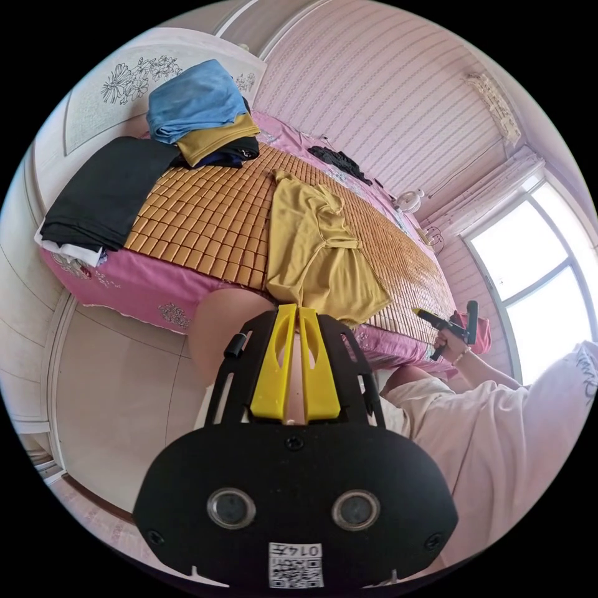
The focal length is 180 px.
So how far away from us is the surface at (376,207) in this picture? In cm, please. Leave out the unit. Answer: 116.4
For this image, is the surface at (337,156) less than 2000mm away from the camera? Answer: yep
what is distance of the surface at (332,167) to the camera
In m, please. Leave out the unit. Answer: 1.144
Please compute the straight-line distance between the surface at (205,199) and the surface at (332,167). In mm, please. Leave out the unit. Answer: 1221
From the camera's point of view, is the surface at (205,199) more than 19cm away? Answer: yep
